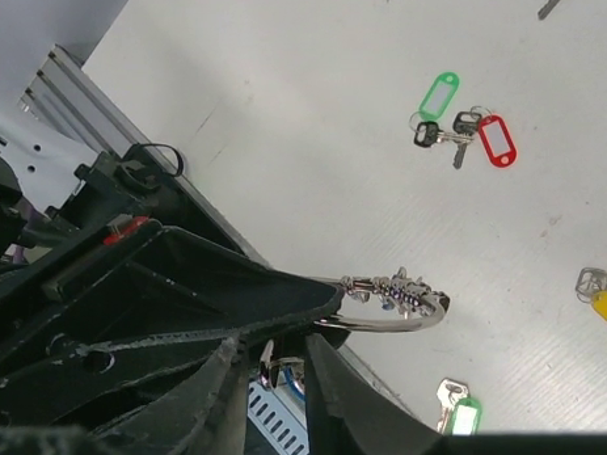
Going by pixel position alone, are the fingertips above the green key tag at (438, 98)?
No.

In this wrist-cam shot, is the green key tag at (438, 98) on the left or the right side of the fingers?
From what I can see, right.

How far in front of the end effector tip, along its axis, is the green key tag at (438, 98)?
Something like 34.9 cm.

